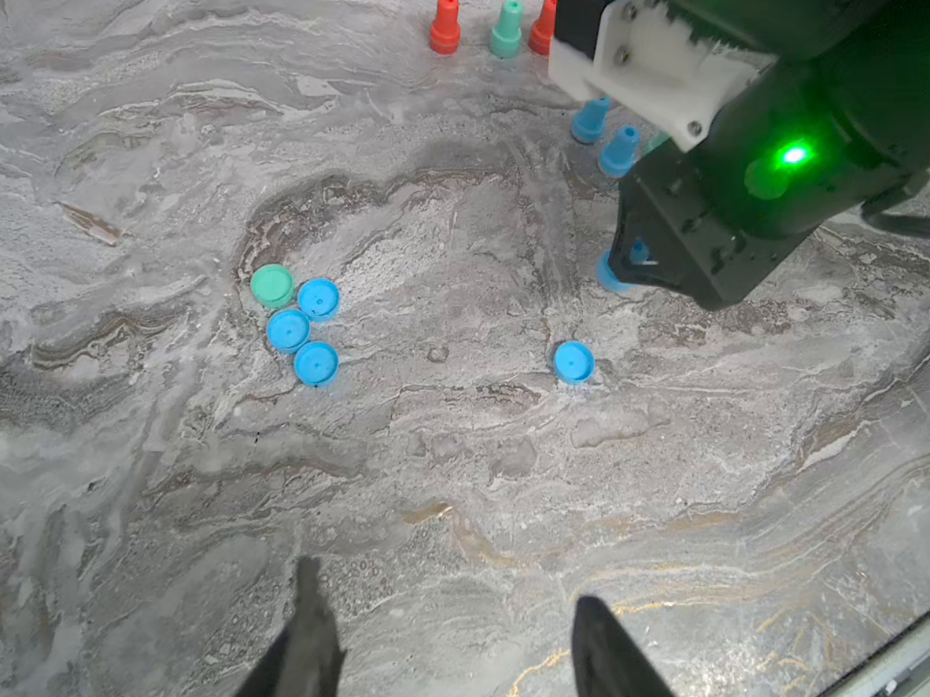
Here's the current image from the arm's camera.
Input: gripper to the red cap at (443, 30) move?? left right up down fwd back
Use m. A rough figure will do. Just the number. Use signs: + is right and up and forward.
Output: [-0.01, 0.10, 0.44]
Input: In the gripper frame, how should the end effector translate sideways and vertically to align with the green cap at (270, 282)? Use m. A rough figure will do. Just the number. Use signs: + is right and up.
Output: [-0.12, -0.04]
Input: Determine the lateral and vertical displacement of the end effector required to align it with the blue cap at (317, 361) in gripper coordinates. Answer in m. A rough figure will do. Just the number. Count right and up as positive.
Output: [-0.08, -0.07]
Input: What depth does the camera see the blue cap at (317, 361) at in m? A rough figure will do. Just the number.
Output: 0.32
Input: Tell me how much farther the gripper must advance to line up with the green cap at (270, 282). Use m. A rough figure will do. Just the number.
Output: 0.25
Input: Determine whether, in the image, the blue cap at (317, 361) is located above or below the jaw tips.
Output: above
